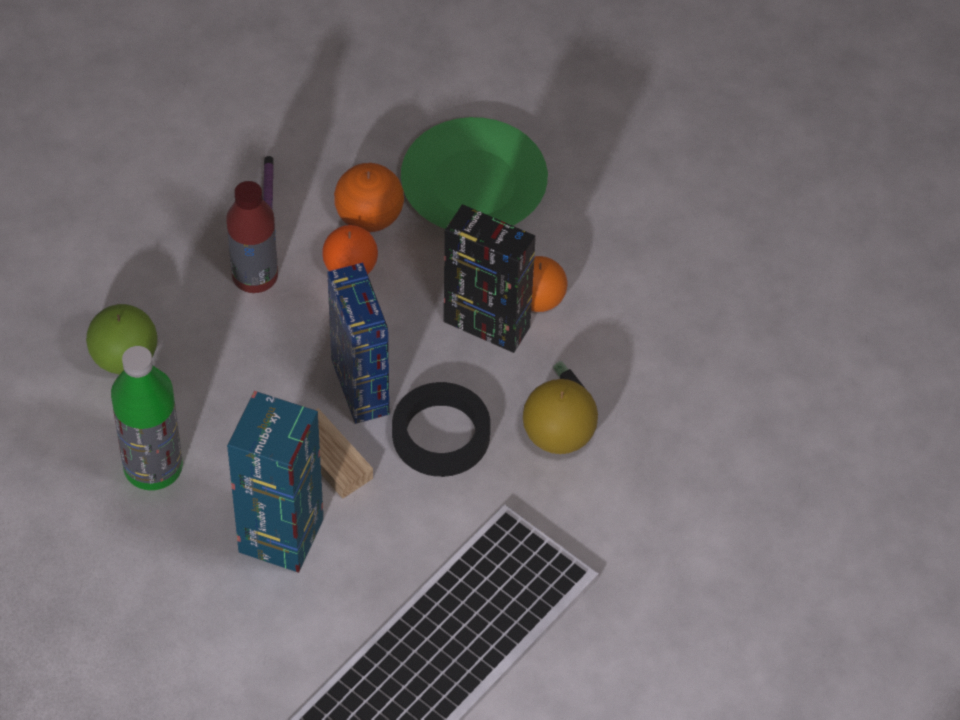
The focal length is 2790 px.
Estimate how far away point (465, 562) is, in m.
2.938
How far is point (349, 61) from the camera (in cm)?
333.4
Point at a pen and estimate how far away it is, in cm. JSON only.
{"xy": [268, 180], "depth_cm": 321.8}
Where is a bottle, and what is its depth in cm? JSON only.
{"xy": [252, 240], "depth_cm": 306.0}
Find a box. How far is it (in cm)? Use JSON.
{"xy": [488, 278], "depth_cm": 301.2}
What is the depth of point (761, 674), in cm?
288.7
